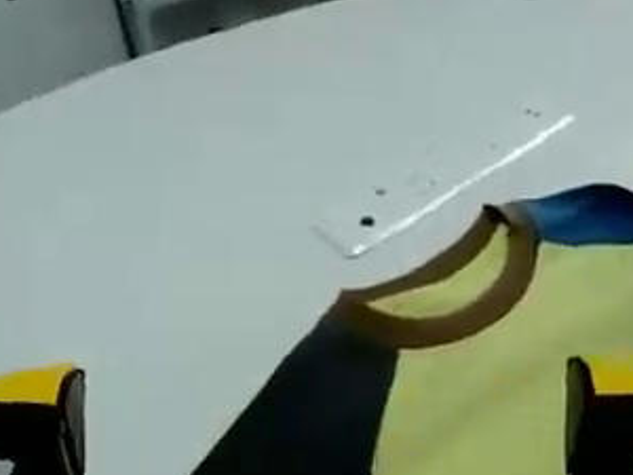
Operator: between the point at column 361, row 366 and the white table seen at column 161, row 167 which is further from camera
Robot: white table seen at column 161, row 167
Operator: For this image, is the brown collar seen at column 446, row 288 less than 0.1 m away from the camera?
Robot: no
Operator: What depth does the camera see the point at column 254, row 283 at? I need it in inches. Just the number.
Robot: 10.9
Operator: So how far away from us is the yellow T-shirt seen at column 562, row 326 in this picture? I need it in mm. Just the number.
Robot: 214
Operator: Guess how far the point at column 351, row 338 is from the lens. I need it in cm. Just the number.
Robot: 23.0
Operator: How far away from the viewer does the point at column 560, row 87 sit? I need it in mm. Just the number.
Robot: 437
